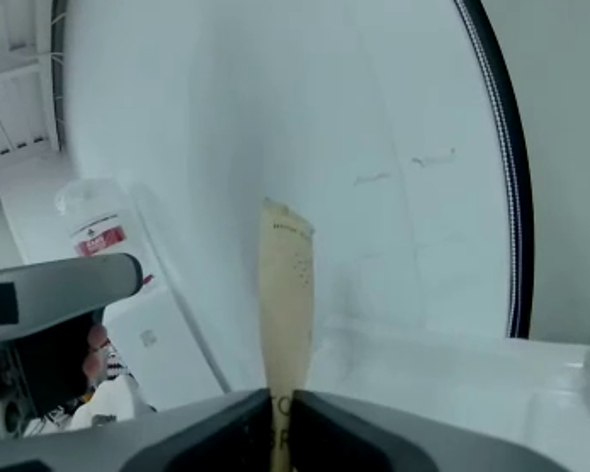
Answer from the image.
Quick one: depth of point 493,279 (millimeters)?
211 mm
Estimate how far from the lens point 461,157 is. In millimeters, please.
203 mm
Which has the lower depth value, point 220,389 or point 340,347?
point 340,347
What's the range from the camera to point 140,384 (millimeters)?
781 mm
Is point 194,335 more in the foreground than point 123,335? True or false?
false
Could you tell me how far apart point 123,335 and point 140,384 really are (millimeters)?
208 mm
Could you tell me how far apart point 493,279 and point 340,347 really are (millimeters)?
229 mm
